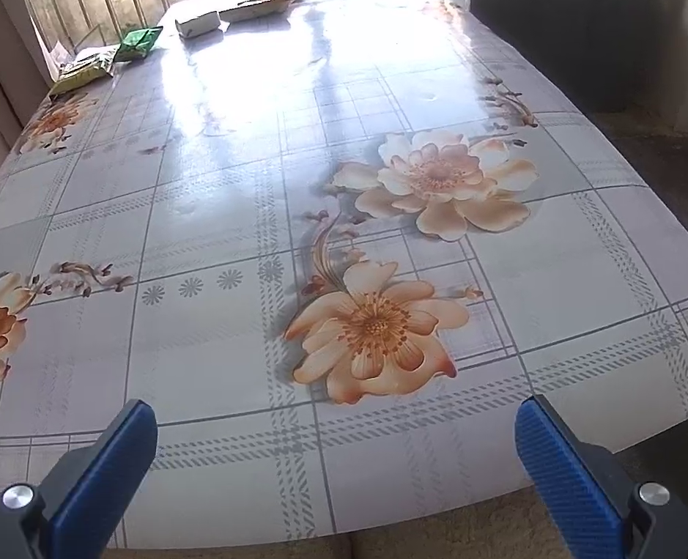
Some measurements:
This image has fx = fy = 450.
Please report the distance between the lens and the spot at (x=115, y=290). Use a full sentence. Seen from the camera, the spot at (x=115, y=290) lies at a depth of 26.1 cm.
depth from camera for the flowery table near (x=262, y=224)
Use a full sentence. The picture puts the flowery table near (x=262, y=224) at a depth of 28.2 cm.
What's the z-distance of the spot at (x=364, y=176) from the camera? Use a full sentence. The depth of the spot at (x=364, y=176) is 30.0 cm.
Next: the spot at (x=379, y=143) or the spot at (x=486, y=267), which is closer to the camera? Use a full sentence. Between the spot at (x=379, y=143) and the spot at (x=486, y=267), the one that comes first in depth is the spot at (x=486, y=267).
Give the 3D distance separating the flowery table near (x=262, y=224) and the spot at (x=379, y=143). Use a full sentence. The actual distance between the flowery table near (x=262, y=224) and the spot at (x=379, y=143) is close to 10.9 cm.
